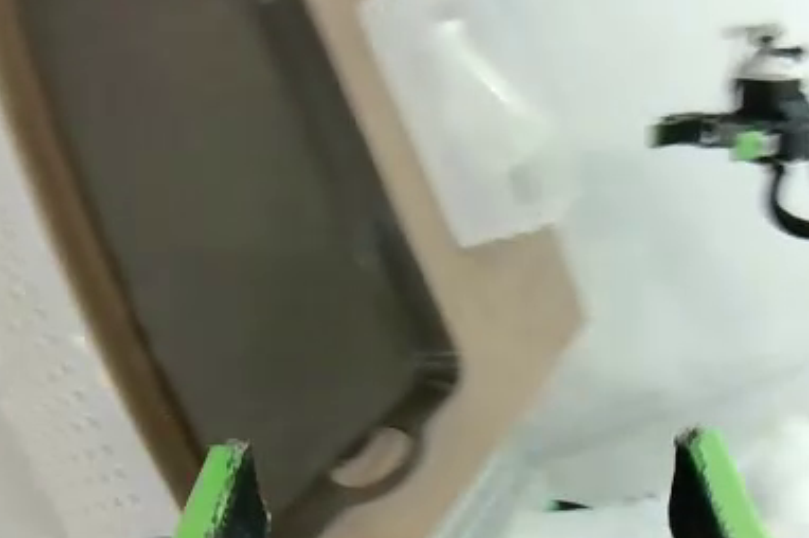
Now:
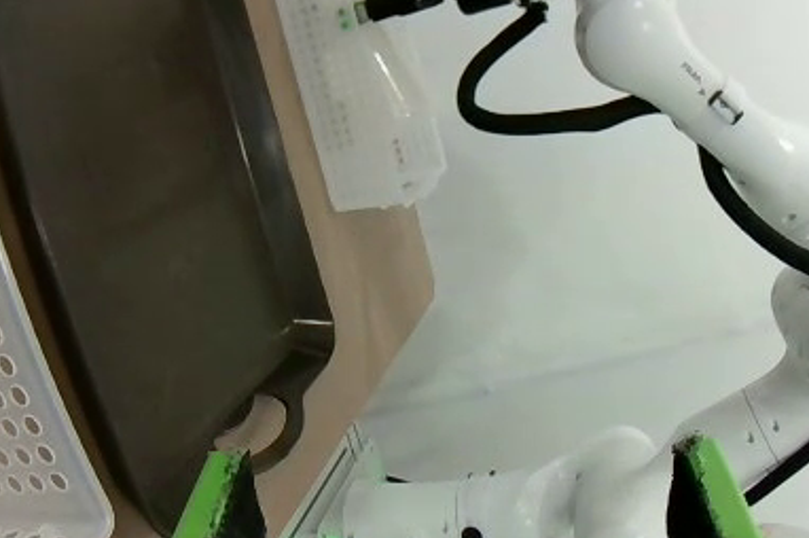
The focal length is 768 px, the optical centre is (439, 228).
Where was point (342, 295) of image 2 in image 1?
[474, 325]
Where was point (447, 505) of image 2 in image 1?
[616, 529]
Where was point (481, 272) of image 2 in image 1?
[652, 296]
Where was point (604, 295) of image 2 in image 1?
[778, 305]
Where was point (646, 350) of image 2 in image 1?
out of view
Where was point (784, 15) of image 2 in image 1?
out of view
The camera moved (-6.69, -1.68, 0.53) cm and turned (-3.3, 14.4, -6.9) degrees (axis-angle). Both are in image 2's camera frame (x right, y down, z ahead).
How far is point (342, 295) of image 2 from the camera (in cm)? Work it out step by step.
Same point in image 1: (474, 325)
Lens distortion: small
Corrected for the turn = (474, 325) rotated by (3.3, -14.4, 6.9) degrees = (270, 274)
Shift in x = 270 − 342 = -72 px
Pixels from centre = 270 − 439 = -169 px
Depth = (focal length × move right − pixels from centre × move ahead) ÷ shift = (768 × (-6.69) − (-169) × 0.53) ÷ (-72) = (-5137.92 − (-89.57)) ÷ (-72) = -5048.35 ÷ (-72) = 70.1 cm
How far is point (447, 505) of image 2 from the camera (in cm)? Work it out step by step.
Same point in image 1: (616, 529)
Lens distortion: too large to triangulate
Depth ≈ 97.5 cm
